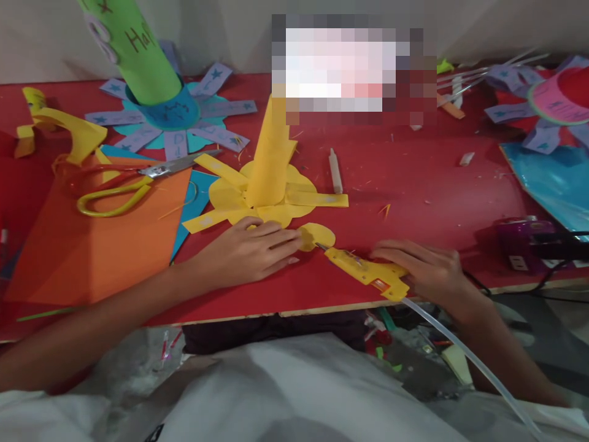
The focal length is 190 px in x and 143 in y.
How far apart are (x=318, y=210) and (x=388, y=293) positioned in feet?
0.550

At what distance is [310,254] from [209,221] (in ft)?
0.540

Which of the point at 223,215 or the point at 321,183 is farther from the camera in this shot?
the point at 321,183

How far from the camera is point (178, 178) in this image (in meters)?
0.290

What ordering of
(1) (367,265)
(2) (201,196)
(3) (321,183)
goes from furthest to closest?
(3) (321,183) → (2) (201,196) → (1) (367,265)

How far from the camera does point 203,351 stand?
0.339 m

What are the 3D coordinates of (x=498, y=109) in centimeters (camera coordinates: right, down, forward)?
(34.2, -25.3, 39.3)

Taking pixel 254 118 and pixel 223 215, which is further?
pixel 254 118

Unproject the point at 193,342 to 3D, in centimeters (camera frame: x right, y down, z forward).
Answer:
(-20.0, 31.8, 35.4)

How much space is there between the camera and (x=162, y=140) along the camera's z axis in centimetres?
30.1

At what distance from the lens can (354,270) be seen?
25.3cm

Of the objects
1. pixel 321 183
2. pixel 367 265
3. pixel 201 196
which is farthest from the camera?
pixel 321 183

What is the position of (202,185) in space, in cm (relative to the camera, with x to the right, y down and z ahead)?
(-14.7, -7.5, 29.3)

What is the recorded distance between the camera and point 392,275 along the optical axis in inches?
9.87

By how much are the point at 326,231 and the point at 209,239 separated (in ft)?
0.588

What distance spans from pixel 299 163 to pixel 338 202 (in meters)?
0.108

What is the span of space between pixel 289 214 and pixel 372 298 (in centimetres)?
20.2

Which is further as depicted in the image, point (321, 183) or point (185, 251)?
point (321, 183)

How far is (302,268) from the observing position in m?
0.293

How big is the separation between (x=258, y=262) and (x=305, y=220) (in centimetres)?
12.3

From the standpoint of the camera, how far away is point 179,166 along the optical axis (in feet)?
0.950

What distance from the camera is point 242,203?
0.293 m

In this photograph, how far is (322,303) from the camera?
11.38 inches
